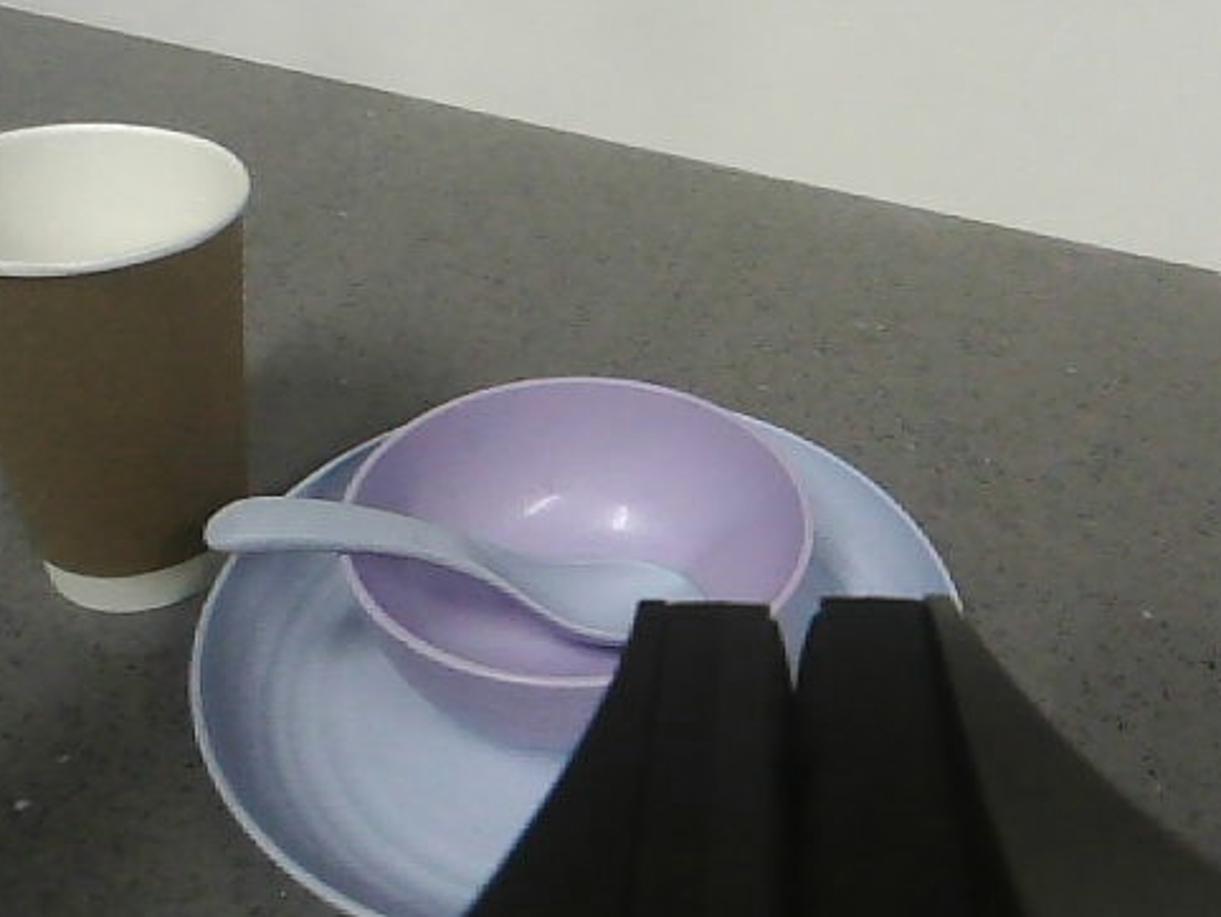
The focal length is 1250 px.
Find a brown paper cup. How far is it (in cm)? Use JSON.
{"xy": [115, 378], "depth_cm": 33.9}
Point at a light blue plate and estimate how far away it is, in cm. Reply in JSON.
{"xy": [391, 809], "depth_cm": 32.9}
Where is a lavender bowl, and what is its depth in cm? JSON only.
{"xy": [566, 467], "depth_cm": 41.3}
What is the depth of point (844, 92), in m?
0.684
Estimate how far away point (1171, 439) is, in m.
0.537
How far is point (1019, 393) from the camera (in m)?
0.552
